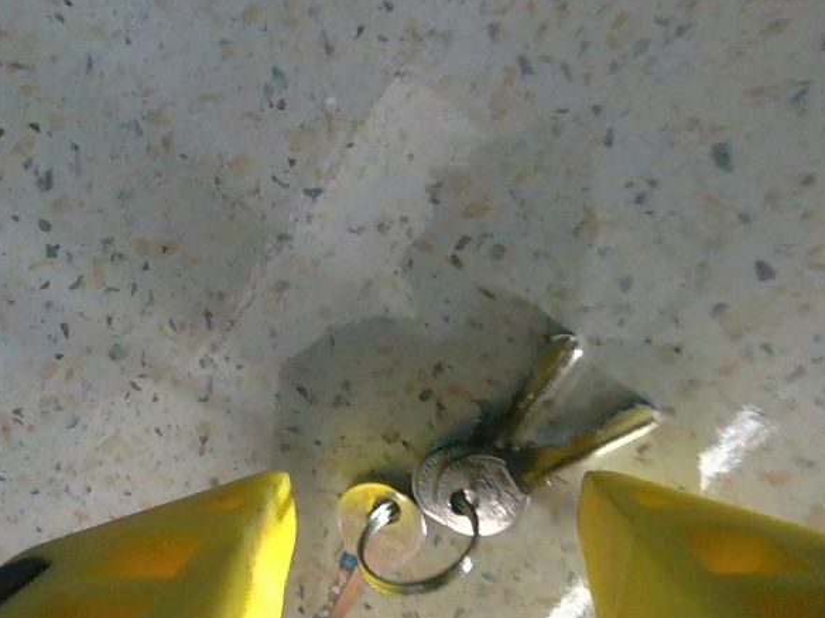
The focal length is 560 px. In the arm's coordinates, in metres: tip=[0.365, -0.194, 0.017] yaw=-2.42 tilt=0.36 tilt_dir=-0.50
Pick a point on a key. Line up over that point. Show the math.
Key: pixel (496, 469)
Where the gripper would land: (439, 485)
Gap right in the picture ≈ 0.010 m
Gap up in the picture ≈ 0.004 m
Picture right, in the arm's axes = (cos(yaw), sin(yaw)) = (cos(-2.42), sin(-2.42)) = (-0.751, -0.661)
Picture up, in the arm's axes = (-sin(yaw), cos(yaw)) = (0.661, -0.751)
Move = gap right × picture right + gap up × picture up = 0.010 × (-0.751, -0.661) + 0.004 × (0.661, -0.751) = (-0.005, -0.010) m
New position = tip + move = (0.365, -0.194) + (-0.005, -0.010) = (0.360, -0.204) m
Length of the move = √((-0.005)² + (-0.010)²) = 0.011 m
Lined up to begin with (within 0.02 m)? 0.011 < 0.02, so yes
